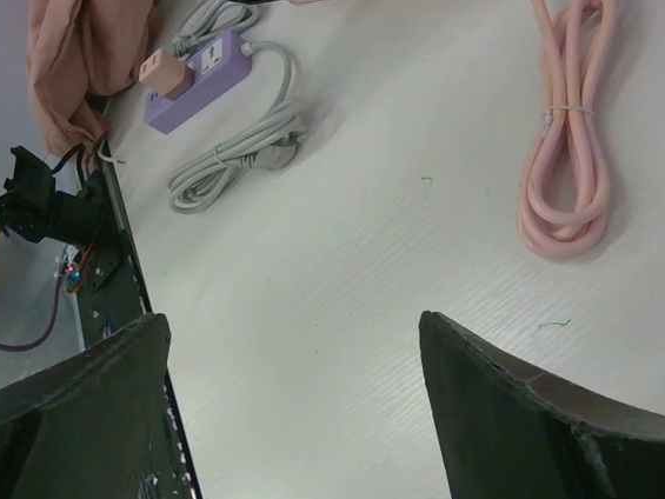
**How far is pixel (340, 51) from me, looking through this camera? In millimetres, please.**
473 millimetres

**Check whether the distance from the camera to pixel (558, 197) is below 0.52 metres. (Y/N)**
Y

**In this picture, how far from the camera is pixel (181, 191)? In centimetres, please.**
49.8 centimetres

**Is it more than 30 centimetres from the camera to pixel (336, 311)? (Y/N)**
Y

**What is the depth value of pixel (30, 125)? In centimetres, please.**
83.4 centimetres

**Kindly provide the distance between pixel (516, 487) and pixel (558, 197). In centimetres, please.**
25.3 centimetres

